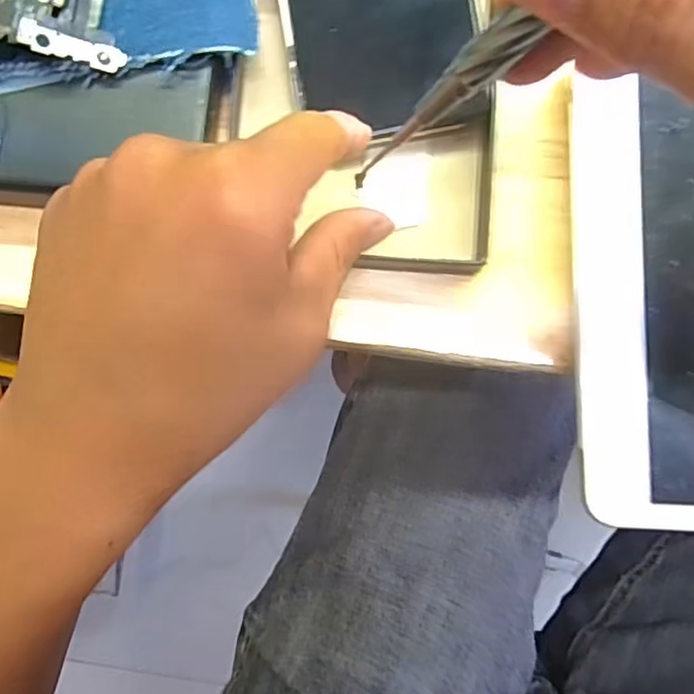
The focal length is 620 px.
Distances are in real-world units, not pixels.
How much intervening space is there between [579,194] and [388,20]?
93mm

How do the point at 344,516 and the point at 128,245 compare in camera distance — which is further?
the point at 344,516

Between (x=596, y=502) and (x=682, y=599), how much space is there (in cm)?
27.8

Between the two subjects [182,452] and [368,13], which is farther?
[368,13]

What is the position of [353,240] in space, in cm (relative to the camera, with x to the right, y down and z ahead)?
(0.1, -3.3, 19.2)

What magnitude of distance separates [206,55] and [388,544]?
0.844 feet

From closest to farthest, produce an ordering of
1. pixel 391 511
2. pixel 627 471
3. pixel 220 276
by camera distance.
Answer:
pixel 220 276
pixel 627 471
pixel 391 511

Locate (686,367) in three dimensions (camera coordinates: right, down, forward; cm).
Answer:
(11.1, 0.6, 22.2)

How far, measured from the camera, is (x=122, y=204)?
13.5 centimetres

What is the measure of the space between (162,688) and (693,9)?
31.84 inches

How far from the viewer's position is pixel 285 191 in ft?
0.46

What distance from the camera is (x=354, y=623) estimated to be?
344mm

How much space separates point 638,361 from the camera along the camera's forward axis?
223mm

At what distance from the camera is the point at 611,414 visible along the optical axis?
0.729ft

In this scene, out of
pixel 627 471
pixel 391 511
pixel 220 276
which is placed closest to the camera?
pixel 220 276

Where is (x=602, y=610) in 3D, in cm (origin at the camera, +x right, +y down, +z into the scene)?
(17.1, 18.0, 45.8)

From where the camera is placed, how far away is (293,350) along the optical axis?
0.17m

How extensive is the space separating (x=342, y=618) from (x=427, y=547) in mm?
62

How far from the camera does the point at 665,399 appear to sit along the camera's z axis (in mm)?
221

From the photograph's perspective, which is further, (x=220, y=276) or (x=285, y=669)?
(x=285, y=669)

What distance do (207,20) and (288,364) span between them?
13.6 centimetres

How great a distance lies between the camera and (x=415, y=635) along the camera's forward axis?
341 mm

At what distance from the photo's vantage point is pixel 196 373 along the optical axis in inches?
5.56
